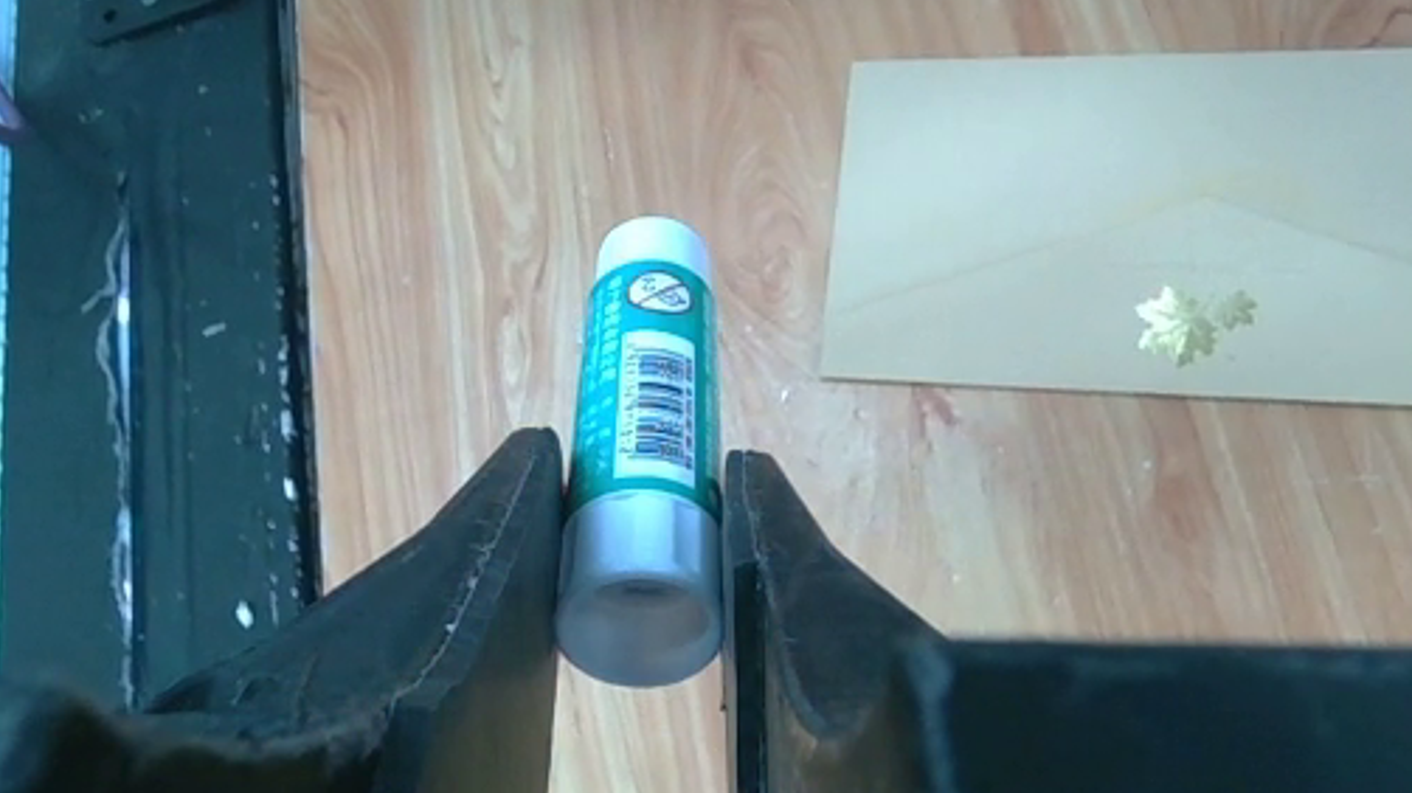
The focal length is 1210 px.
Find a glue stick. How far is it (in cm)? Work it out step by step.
Position in the image: (642, 527)
Opposite edges: (572, 451), (718, 451)
Span in the image = 718 − 572 = 146 px
Physical span ≈ 1.7 cm
Depth = focal length × physical span / span in the image = 1210 × 1.7 / 146 = 14.1 cm
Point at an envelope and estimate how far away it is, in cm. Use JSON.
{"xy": [1379, 189], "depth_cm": 34.3}
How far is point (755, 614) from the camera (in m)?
0.09
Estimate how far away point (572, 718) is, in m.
0.36
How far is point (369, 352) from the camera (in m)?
0.42
